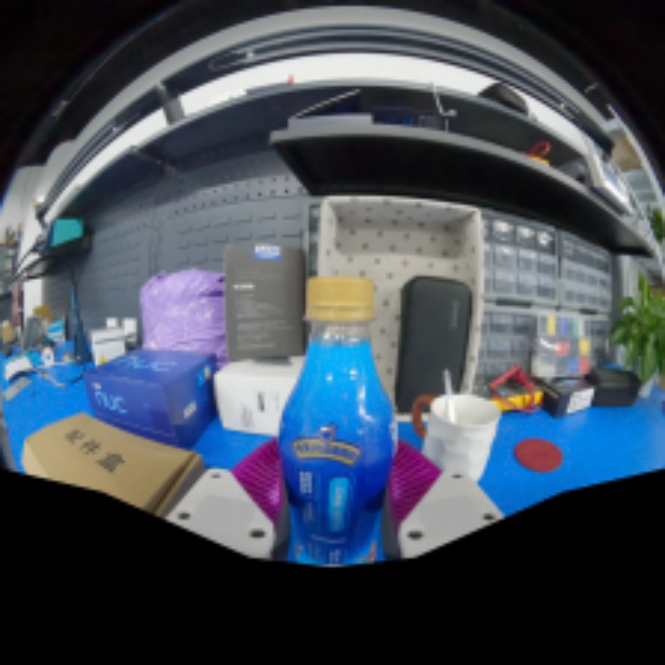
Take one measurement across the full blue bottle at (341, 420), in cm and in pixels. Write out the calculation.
Real size ~ 4.6 cm
Edge pixels: (280, 420), (393, 420)
Size in pixels = 393 - 280 = 113 px
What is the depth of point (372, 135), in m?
0.285
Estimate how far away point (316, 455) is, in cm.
9.0
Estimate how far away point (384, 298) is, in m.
0.441
